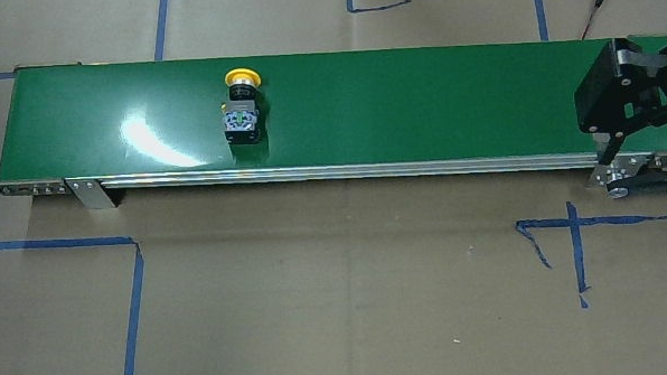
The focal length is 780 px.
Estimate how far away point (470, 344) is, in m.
0.827
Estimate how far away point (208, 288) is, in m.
0.869
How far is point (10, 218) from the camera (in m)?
0.913
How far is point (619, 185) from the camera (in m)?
0.864
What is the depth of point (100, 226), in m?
0.905
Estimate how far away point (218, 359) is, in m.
0.832
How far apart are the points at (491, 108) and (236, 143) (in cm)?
28.5
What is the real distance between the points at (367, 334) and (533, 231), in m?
0.219
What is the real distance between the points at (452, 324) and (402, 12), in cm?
42.3
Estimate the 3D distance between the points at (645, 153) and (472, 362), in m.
0.290
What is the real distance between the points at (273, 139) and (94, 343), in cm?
29.5
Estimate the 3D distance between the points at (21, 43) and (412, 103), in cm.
53.4
